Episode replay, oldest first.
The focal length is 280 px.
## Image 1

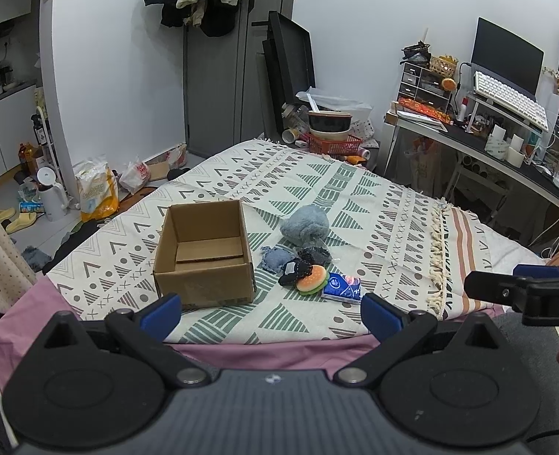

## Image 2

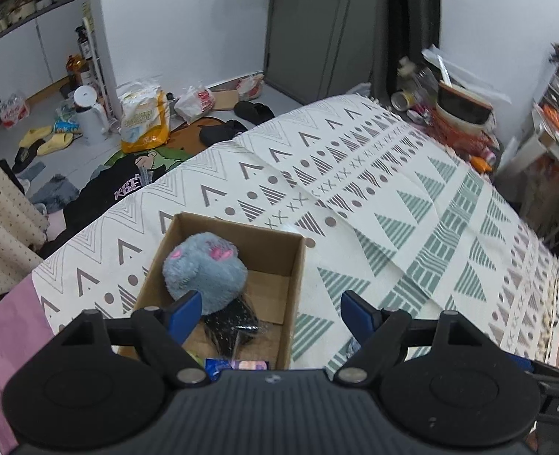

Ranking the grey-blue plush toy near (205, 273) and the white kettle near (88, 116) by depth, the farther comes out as the white kettle.
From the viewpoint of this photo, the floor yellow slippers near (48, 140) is 1129 mm away.
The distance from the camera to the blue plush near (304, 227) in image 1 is 558 mm.
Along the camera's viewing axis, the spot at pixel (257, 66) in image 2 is 1532 mm out.
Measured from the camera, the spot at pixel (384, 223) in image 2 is 454 mm away.
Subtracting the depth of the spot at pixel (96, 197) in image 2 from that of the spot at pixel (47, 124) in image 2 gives 386 mm.
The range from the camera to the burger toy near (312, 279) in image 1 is 489 mm.
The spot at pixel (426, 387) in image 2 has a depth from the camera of 50 mm.
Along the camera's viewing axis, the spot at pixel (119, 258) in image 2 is 369 mm out.
